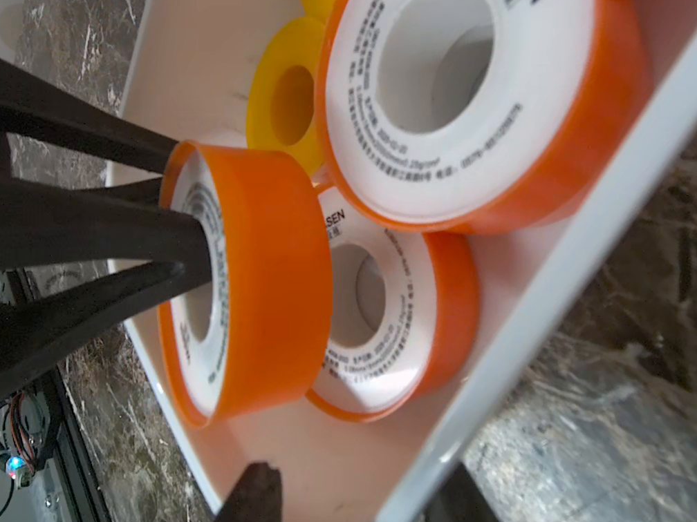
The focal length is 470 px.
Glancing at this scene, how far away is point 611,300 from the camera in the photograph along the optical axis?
4.89 inches

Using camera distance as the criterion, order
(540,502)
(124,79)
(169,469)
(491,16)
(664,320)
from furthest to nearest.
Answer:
(124,79) > (169,469) > (540,502) > (664,320) > (491,16)

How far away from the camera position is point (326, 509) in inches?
4.78

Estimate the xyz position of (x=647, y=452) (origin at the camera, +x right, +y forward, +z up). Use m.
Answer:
(0.075, 0.121, -0.044)

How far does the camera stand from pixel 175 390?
0.14m

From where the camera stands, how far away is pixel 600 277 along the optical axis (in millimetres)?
126

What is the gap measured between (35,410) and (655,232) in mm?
494

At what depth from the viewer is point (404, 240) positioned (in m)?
0.13

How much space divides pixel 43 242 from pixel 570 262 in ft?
0.33

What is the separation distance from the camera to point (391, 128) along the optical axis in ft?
0.35

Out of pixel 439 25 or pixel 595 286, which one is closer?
pixel 439 25

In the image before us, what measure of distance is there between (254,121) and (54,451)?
0.39 meters

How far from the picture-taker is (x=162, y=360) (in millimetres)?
157

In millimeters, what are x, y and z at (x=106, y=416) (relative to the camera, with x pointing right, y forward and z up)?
(-176, 350, -104)

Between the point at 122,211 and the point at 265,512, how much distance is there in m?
0.07

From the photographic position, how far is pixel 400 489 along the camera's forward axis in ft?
0.29

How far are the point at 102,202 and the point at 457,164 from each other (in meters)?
0.08

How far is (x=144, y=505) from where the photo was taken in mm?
313

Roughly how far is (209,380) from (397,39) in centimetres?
8.9

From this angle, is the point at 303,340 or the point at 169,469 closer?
the point at 303,340

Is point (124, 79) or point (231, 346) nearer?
point (231, 346)

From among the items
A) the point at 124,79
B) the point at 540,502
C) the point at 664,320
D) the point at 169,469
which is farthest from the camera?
the point at 124,79

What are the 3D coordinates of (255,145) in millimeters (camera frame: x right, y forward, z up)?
(-36, 179, 43)
